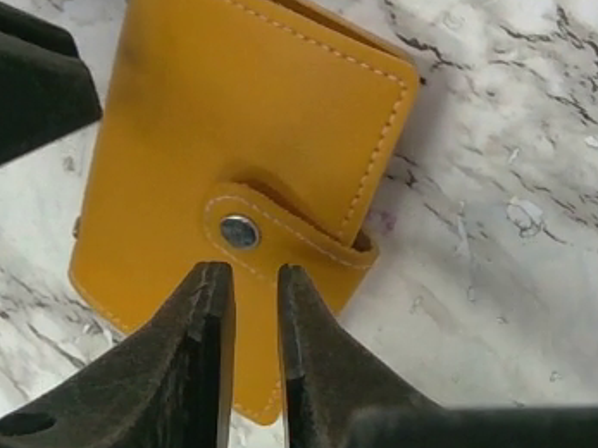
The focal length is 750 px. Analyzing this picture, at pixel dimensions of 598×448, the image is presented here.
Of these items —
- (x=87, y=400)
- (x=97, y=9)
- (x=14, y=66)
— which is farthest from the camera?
(x=97, y=9)

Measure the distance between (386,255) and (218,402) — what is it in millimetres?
74

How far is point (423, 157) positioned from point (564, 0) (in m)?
0.044

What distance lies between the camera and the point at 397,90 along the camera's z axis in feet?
0.488

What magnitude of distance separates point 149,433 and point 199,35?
0.114 meters

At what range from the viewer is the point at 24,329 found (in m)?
0.267

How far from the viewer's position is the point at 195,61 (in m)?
0.168

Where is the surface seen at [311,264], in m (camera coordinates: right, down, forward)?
(0.003, 0.009, 0.168)

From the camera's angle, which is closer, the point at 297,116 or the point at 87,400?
the point at 87,400

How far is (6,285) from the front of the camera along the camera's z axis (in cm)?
26.4

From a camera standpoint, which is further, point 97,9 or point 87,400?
point 97,9

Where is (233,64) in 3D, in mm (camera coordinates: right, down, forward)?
(-14, -35, 163)

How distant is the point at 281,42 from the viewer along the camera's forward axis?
0.156 metres

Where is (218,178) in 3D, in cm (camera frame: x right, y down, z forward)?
(-1.9, -1.1, 17.4)

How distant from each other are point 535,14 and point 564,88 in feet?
0.052

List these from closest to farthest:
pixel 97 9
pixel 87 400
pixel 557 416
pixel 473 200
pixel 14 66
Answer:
pixel 557 416, pixel 87 400, pixel 14 66, pixel 473 200, pixel 97 9

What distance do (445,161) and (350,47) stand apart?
0.112ft

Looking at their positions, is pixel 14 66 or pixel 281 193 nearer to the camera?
pixel 14 66

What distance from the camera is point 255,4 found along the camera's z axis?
157mm

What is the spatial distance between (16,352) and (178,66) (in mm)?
153

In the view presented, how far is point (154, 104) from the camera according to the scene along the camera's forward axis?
0.178 meters

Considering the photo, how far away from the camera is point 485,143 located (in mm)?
160

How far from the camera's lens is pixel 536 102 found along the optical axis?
5.97 inches
